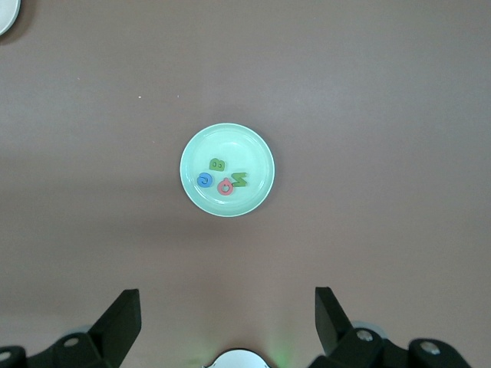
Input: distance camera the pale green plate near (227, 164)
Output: 64.2cm.
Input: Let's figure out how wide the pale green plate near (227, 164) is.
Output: 19.8cm.
